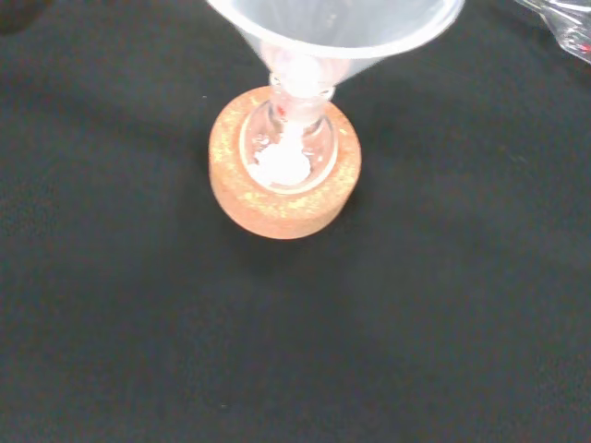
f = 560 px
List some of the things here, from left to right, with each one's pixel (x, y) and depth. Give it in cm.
1. round-bottom glass flask: [288, 144]; 27.3 cm
2. clear plastic funnel: [361, 19]; 20.9 cm

